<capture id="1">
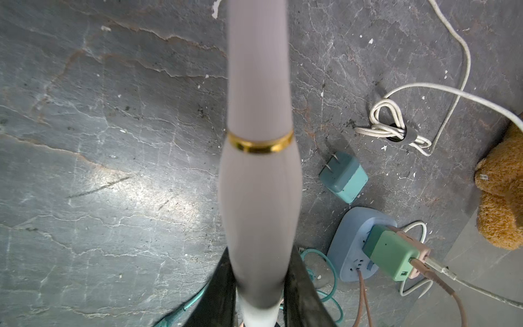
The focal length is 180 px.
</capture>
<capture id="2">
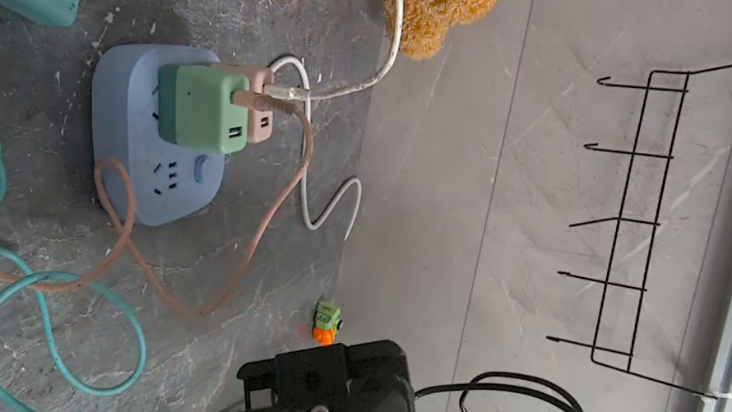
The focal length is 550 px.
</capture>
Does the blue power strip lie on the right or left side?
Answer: Left.
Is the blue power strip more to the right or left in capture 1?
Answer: Right.
